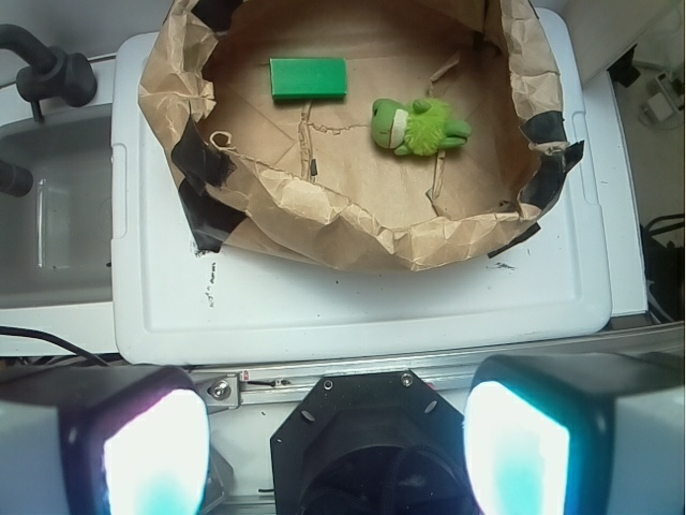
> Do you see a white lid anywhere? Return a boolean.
True
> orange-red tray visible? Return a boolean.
False
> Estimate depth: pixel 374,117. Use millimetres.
296 mm.
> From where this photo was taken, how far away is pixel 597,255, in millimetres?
316 mm.
